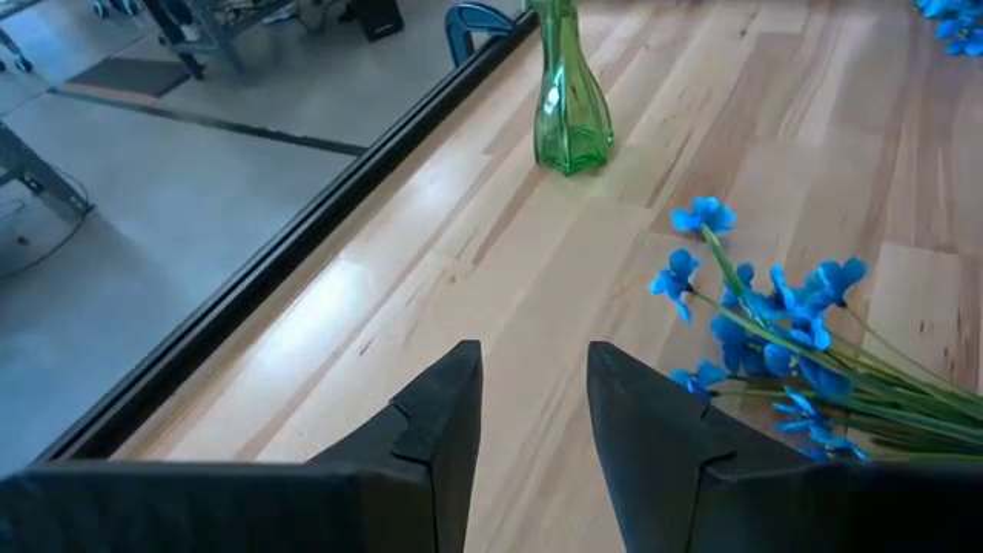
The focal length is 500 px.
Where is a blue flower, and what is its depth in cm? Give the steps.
Pixel: (711, 214)
Endpoints: (671, 215), (734, 215)
Span in pixels = 734 - 671 = 63 px
Physical span ≈ 3.9 cm
Depth = focal length · physical span / span in pixels = 500 · 3.9 / 63 = 31.0 cm
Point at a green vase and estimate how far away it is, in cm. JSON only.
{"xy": [575, 132], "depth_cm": 38.0}
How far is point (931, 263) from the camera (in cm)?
27.4
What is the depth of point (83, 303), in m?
2.004
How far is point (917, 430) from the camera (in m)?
0.210
